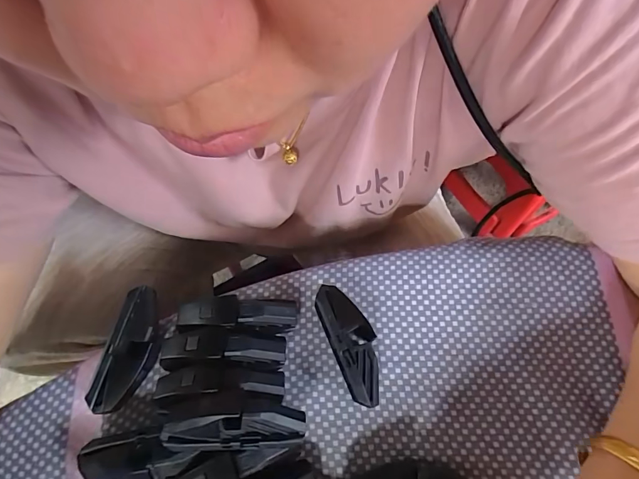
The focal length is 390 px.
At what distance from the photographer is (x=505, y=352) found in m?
0.23

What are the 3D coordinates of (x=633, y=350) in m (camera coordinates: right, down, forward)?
(0.177, 0.062, 0.217)

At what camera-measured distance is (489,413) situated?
0.22m

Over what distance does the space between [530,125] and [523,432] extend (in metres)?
0.17

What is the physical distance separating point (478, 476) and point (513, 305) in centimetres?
10.0

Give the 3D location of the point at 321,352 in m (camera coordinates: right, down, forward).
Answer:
(0.001, 0.069, 0.240)

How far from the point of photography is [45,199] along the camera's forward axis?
0.24 metres

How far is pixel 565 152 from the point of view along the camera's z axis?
0.630 ft

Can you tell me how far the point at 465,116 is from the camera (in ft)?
0.69

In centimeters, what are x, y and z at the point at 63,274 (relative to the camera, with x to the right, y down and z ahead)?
(-20.5, 2.8, 31.7)

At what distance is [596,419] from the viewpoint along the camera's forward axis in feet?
0.72

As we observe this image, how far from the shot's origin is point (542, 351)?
0.23m

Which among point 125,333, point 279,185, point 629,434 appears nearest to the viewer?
point 629,434

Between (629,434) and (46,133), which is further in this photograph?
(46,133)

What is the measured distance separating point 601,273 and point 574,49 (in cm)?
15.2

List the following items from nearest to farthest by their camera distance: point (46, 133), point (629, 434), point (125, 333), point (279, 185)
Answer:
point (629, 434)
point (46, 133)
point (125, 333)
point (279, 185)

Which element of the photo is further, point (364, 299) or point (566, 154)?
point (364, 299)

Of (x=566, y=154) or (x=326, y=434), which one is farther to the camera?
(x=326, y=434)

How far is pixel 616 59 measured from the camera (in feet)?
0.53

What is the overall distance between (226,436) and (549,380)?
0.19m

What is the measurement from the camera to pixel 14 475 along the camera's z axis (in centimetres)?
22.3

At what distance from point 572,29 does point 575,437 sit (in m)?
0.21

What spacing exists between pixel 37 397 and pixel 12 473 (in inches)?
1.56
